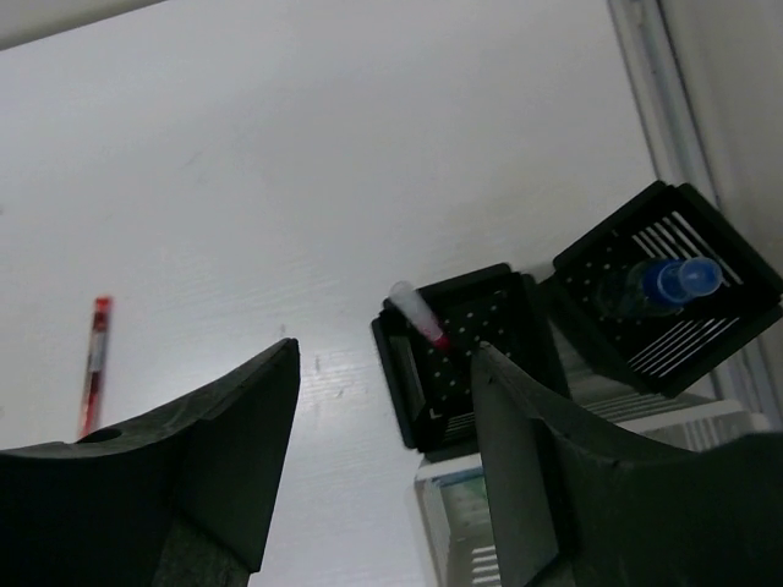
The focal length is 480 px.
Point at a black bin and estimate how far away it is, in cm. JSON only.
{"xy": [656, 355], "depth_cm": 27.8}
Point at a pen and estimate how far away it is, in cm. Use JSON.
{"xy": [99, 333], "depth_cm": 38.4}
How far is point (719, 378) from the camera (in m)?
0.333
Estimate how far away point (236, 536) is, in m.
0.097
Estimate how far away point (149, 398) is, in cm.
37.4
